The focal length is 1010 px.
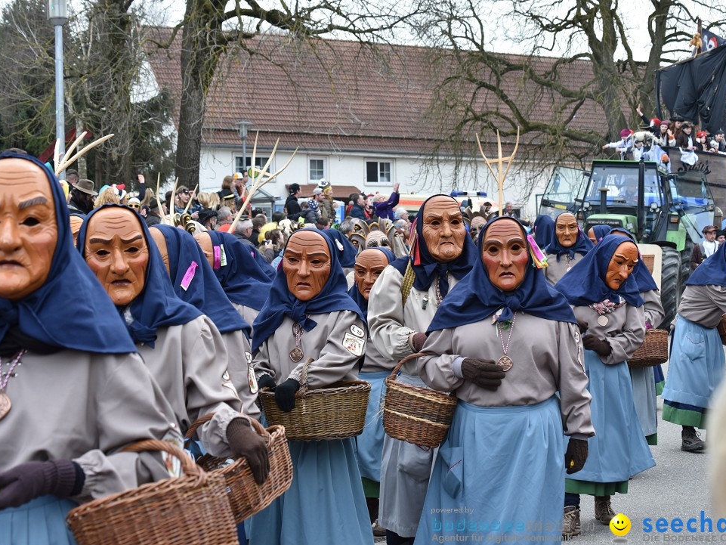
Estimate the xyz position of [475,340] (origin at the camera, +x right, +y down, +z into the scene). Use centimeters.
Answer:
(54, 33, 484)

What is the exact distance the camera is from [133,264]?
391 centimetres

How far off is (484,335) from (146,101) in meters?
16.3

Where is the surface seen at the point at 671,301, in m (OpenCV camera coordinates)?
(5.08, 0.47, 16.62)

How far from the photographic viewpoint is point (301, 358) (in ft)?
17.6

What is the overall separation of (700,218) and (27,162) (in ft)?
59.3

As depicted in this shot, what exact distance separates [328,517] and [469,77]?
23.4 metres

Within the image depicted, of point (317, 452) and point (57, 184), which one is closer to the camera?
point (57, 184)

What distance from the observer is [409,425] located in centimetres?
488

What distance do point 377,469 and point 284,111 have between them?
91.8ft

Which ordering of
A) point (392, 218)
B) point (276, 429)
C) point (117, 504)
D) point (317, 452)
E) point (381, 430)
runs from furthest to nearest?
point (392, 218)
point (381, 430)
point (317, 452)
point (276, 429)
point (117, 504)

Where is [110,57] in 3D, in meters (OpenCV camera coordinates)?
(-4.10, -3.49, 16.51)

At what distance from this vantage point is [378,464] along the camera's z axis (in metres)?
6.72

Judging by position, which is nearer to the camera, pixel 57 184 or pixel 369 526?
pixel 57 184

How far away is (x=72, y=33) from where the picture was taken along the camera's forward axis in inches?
668

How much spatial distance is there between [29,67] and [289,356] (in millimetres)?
12251

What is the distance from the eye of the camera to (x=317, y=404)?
16.3ft

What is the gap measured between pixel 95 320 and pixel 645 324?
5.44 meters

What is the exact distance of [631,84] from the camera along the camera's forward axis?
2821cm

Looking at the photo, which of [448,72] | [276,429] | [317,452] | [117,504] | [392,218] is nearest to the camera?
[117,504]

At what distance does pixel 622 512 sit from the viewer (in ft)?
23.7

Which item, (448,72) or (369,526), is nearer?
(369,526)

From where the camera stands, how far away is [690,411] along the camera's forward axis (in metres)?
9.10
